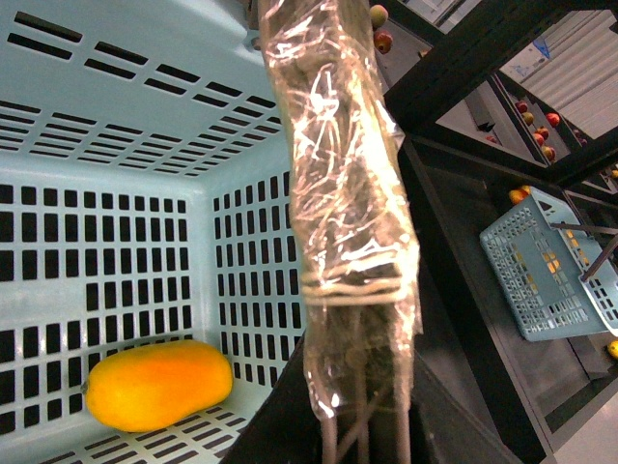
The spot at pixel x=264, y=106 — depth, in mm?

approx. 243 millimetres

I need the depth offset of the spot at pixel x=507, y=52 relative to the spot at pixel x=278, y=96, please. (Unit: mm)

approx. 695 millimetres

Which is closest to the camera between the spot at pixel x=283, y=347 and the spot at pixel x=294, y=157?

the spot at pixel x=294, y=157

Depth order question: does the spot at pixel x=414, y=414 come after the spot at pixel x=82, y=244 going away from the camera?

no

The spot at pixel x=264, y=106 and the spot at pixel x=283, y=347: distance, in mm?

approx. 176 millimetres

